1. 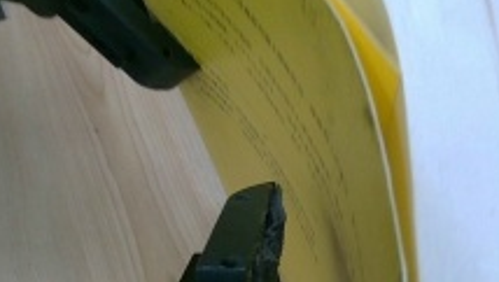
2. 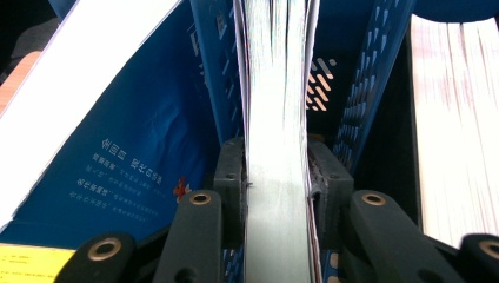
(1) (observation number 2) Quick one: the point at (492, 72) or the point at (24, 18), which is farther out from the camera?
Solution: Of the two, the point at (24, 18) and the point at (492, 72), the farther is the point at (24, 18).
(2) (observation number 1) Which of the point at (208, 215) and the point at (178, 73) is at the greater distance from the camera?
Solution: Comparing how far the point at (208, 215) and the point at (178, 73) are from the camera, the farther is the point at (208, 215).
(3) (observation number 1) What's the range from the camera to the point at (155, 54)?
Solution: Judging by eye, the point at (155, 54) is 6.7 inches from the camera.
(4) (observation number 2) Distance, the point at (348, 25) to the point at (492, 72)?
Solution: Measured point to point, the point at (348, 25) and the point at (492, 72) are 3.8 inches apart.
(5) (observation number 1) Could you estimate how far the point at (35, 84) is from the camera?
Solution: From the lens, the point at (35, 84) is about 14.4 inches away.
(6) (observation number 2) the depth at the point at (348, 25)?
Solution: The distance between the lens and the point at (348, 25) is 7.5 inches.
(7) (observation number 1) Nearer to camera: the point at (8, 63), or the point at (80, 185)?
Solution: Depth-wise, of the point at (8, 63) and the point at (80, 185), the nearer is the point at (80, 185).
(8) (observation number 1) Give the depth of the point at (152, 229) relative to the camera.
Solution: Measured from the camera, the point at (152, 229) is 11.7 inches away.
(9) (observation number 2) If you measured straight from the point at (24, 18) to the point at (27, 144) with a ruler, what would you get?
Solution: The segment joining the point at (24, 18) and the point at (27, 144) has a length of 71.4 inches.
